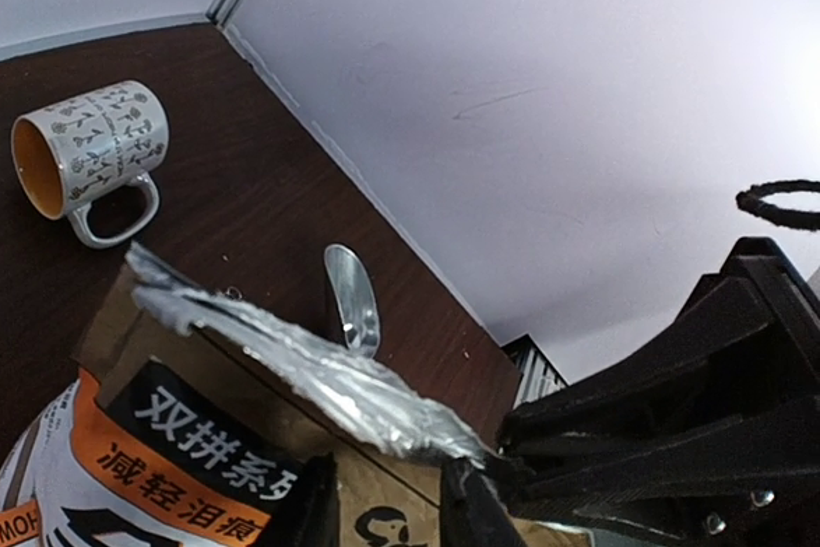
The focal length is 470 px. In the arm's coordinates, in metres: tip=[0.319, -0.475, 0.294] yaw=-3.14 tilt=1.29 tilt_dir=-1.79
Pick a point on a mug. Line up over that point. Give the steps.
Mug: at (91, 143)
Going straight down, the gripper lands at: (390, 478)
Offset right in the picture ~ -0.140 m
Offset up in the picture ~ 0.230 m
Picture right, in the arm's axes = (cos(yaw), sin(yaw)) = (cos(-3.14), sin(-3.14)) = (-1.000, -0.002)
Picture up, in the arm's axes = (-sin(yaw), cos(yaw)) = (0.002, -1.000)
Move = offset right * picture right + offset up * picture up = -0.140 * (-1.000, -0.002) + 0.230 * (0.002, -1.000) = (0.140, -0.230) m
New position = tip + move = (0.319, -0.475) + (0.140, -0.230) = (0.459, -0.705) m
Length of the move = sqrt(0.140**2 + (-0.230)**2) = 0.269 m
Lined up before moving (within 0.02 m)? 0.269 >= 0.02, so no
